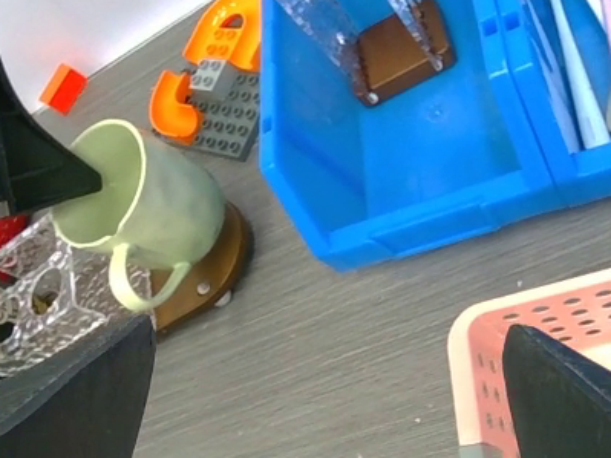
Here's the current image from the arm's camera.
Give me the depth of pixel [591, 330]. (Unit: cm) About 33.1 centimeters
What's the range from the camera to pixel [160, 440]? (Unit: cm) About 50.5 centimeters
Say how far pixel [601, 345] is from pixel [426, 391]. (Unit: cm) About 10.7 centimeters
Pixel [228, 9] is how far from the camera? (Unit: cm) About 62.5 centimeters
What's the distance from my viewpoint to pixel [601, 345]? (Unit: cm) About 34.7 centimeters
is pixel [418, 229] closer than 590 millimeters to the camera Yes
